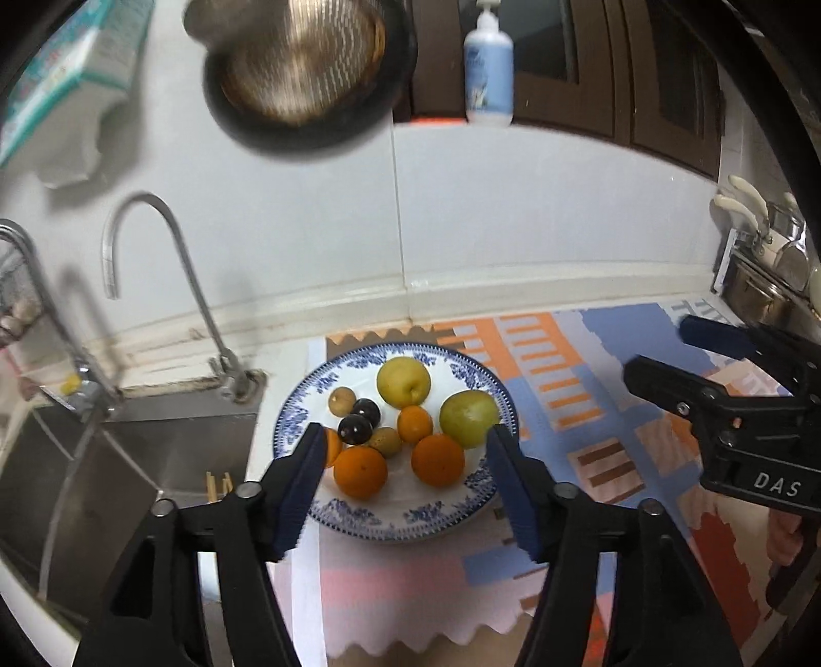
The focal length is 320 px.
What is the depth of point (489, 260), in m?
0.395
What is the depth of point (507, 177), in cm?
32.6
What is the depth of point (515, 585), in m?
0.160
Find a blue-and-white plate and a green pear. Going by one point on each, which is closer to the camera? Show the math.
Blue-and-white plate: pixel (409, 510), depth ≈ 20.8 cm
Green pear: pixel (403, 380), depth ≈ 27.4 cm
Comparison: 20.8 < 27.4
Answer: blue-and-white plate
